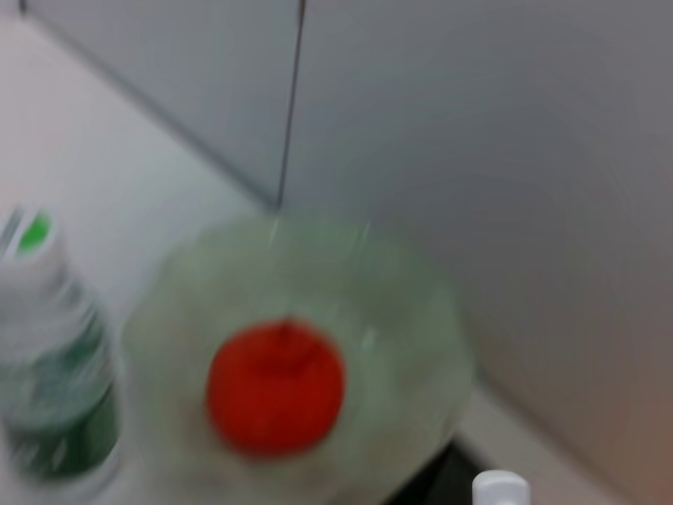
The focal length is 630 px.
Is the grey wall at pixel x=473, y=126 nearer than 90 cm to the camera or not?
Yes.
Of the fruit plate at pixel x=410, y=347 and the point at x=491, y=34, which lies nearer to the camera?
point at x=491, y=34
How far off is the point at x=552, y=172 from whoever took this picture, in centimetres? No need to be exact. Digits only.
36
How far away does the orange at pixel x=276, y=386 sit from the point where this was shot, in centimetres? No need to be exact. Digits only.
38
